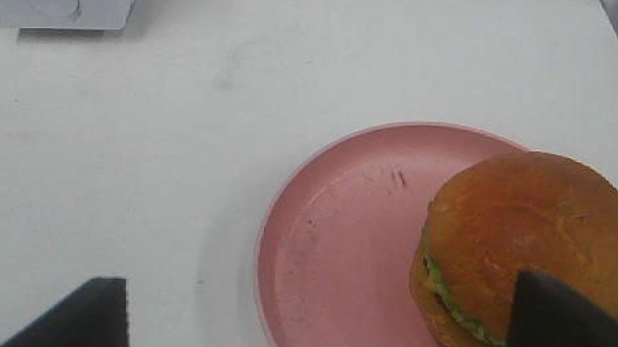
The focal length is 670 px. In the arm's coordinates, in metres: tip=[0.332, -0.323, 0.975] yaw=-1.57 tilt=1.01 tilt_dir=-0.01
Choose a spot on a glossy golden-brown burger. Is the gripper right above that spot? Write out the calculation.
Glossy golden-brown burger: at (534, 257)
Spot straight below the gripper: below the image
Offset right in the image ≈ 0.103 m
Offset up in the image ≈ 0.094 m
Image right, in the arm's axes = (cos(yaw), sin(yaw)) = (cos(-1.57), sin(-1.57)) = (0.001, -1.000)
Image up, in the arm's axes = (-sin(yaw), cos(yaw)) = (1.000, 0.001)
Move = offset right · image right + offset up · image up = 0.103 · (0.001, -1.000) + 0.094 · (1.000, 0.001) = (0.094, -0.103) m
Goal = tip + move = (0.332, -0.323) + (0.094, -0.103) = (0.426, -0.426) m
Length of the move = √(0.094² + (-0.103)²) = 0.139 m
Lined up (within 0.02 m)? 0.139 ≥ 0.02, so no
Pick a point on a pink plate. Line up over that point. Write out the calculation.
Pink plate: at (339, 311)
Spot straight below the gripper: below the image
Offset right in the image ≈ 0.023 m
Offset up in the image ≈ 0.108 m
Image right, in the arm's axes = (cos(yaw), sin(yaw)) = (cos(-1.57), sin(-1.57)) = (0.001, -1.000)
Image up, in the arm's axes = (-sin(yaw), cos(yaw)) = (1.000, 0.001)
Move = offset right · image right + offset up · image up = 0.023 · (0.001, -1.000) + 0.108 · (1.000, 0.001) = (0.108, -0.023) m
Goal = tip + move = (0.332, -0.323) + (0.108, -0.023) = (0.440, -0.346) m
Length of the move = √(0.108² + (-0.023)²) = 0.110 m
Lined up before moving (within 0.02 m)? 0.110 ≥ 0.02, so no
